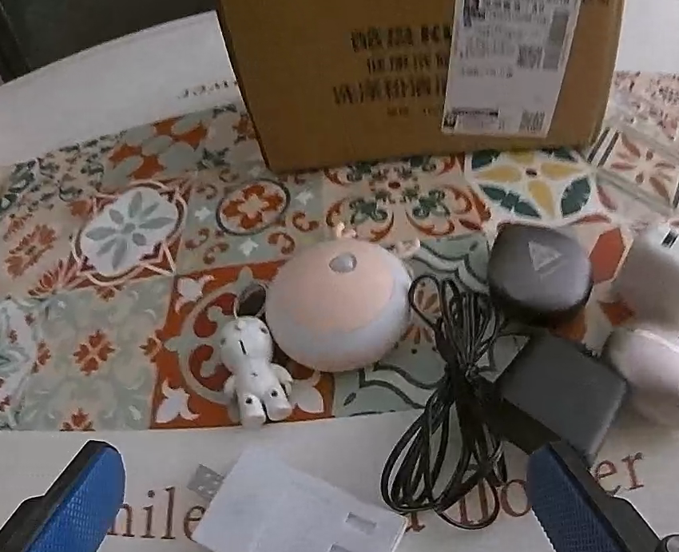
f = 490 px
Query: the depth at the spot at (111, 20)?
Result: 63 centimeters
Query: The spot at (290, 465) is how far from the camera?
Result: 20 centimeters
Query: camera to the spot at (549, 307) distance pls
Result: 21 centimeters
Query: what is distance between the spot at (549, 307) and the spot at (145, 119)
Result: 38 centimeters
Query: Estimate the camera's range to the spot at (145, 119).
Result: 42 centimeters
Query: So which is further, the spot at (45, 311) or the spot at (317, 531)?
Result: the spot at (45, 311)
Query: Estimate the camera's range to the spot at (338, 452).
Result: 20 centimeters
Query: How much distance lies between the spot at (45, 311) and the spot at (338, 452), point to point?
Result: 22 centimeters
